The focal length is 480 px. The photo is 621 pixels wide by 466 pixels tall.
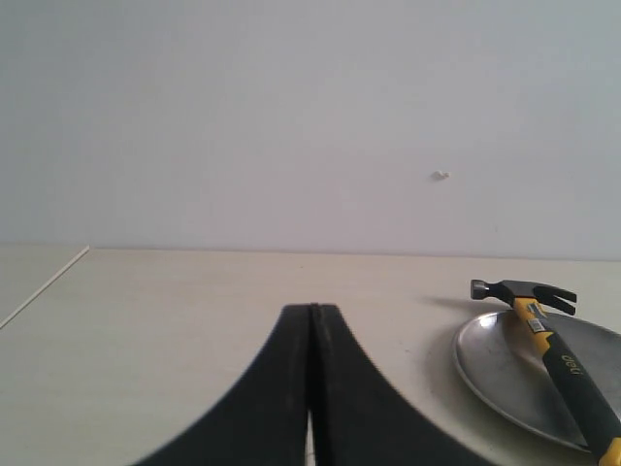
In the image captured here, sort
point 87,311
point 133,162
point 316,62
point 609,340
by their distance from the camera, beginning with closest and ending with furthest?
point 609,340, point 87,311, point 316,62, point 133,162

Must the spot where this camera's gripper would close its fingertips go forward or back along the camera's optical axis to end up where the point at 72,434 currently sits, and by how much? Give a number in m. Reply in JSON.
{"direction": "forward", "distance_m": 0.269}

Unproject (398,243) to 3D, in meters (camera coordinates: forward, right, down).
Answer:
(0.702, 0.132, 0.047)

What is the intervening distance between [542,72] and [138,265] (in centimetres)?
59.5

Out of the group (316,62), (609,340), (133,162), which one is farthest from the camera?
(133,162)

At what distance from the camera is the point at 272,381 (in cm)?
8.1

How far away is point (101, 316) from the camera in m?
0.55

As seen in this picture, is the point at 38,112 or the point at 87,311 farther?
the point at 38,112

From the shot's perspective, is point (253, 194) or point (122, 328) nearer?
point (122, 328)

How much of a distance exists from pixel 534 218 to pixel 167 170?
1.712 ft

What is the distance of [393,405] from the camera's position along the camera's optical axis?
74 millimetres

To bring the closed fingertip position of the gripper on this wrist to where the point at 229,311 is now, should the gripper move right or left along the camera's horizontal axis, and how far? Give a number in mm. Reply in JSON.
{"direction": "left", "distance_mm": 95}

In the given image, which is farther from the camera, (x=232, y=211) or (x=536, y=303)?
(x=232, y=211)

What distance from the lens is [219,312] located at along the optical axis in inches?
22.07

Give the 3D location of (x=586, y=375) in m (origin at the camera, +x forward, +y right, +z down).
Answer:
(0.387, 0.223, 0.131)

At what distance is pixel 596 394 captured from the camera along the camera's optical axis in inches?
14.47

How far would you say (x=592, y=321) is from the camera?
1.808ft

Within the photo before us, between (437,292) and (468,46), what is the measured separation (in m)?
0.31

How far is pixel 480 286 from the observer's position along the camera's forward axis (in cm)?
56.1

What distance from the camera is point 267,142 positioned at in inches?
25.63

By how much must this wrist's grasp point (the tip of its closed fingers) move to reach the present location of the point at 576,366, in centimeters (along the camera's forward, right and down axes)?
(27.7, 21.8, 9.5)

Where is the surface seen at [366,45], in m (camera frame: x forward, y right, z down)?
(0.601, 0.072, -0.208)

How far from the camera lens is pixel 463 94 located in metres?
0.62

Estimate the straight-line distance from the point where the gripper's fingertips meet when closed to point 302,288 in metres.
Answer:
0.50

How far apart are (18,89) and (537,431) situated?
69.9 cm

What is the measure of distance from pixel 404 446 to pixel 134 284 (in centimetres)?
61.0

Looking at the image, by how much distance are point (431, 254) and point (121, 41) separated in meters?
0.51
